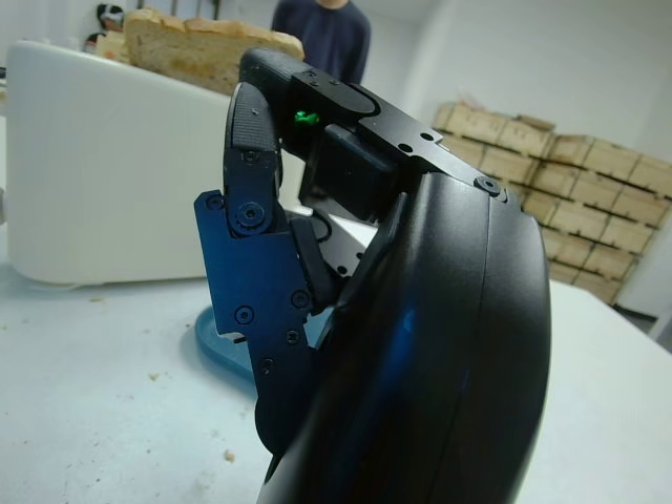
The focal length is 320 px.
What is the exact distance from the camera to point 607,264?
335.5cm

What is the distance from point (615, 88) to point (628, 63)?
0.264 metres

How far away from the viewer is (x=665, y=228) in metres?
3.117

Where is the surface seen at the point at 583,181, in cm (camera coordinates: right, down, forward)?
(244.3, -64.2, 298.9)

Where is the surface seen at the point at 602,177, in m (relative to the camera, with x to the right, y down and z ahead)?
(2.609, -0.668, 2.962)

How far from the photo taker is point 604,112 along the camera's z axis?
11.132ft

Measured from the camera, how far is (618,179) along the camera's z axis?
2.961 meters

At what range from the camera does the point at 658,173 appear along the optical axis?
2.908 metres

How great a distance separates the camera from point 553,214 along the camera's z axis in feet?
10.332

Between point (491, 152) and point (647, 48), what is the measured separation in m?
1.931

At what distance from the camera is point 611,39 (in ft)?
10.350

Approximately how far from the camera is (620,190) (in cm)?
300.2

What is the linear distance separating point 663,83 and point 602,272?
6.925 feet

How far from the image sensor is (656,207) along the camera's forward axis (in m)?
3.043

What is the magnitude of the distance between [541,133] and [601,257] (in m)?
1.471

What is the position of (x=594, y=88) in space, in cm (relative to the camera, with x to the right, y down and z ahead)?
(287.2, -171.2, 332.5)
